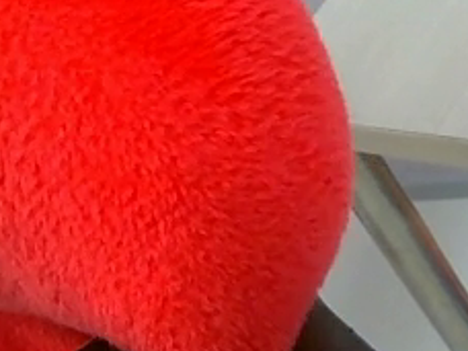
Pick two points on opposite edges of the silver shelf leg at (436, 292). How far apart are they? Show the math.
Physical span ≈ 2.5 cm
Opposite edges: (418, 304), (459, 277)
Span in pixels = √((459 − 418)² + (304 − 277)²) = 49 px
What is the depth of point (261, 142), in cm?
8.3
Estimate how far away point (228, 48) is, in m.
0.083
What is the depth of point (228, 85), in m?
0.082
